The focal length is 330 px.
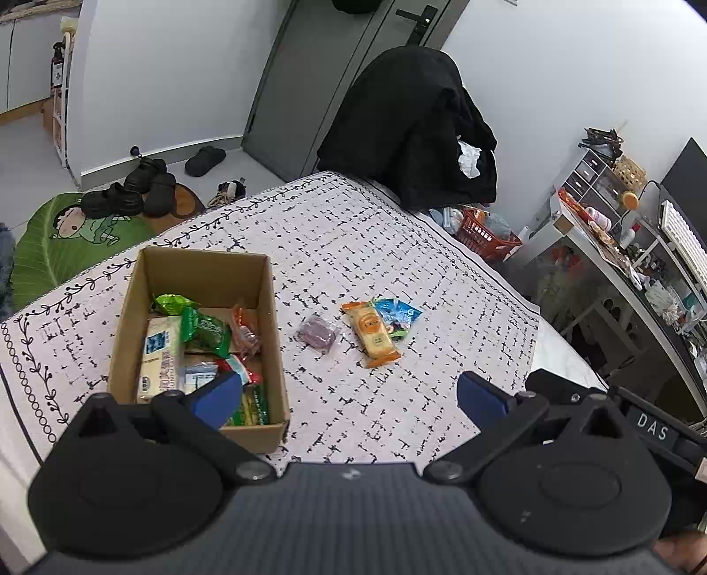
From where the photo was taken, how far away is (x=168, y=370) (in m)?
0.273

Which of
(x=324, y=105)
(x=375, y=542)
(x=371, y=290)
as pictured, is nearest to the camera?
(x=375, y=542)

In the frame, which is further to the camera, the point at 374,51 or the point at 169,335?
the point at 374,51

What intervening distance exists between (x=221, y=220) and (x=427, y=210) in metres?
0.501

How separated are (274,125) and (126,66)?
814mm

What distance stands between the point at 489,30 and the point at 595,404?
1.253 meters

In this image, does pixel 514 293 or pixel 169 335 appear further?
pixel 514 293

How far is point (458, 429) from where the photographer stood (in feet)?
1.322

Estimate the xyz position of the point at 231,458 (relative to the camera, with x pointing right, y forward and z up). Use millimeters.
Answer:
(-26, 63, -36)

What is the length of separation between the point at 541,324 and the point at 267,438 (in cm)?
65.8

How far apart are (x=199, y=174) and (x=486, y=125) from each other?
1193mm

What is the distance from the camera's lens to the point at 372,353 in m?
0.427

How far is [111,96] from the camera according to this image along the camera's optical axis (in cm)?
80.9

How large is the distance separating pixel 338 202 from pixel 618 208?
84.3cm

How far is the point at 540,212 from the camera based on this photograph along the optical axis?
0.980 metres

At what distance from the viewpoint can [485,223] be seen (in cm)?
81.6

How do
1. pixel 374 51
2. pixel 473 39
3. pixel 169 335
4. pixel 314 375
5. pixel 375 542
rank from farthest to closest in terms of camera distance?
pixel 374 51 → pixel 473 39 → pixel 314 375 → pixel 169 335 → pixel 375 542

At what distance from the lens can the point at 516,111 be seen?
88.5cm

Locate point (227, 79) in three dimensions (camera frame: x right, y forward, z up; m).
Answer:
(-0.567, 1.200, 0.997)

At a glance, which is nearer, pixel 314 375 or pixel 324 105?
pixel 314 375

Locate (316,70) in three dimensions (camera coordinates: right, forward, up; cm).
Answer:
(-15.1, 120.3, 99.7)

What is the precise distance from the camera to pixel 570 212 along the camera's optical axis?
2.168 ft

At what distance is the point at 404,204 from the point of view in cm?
73.7
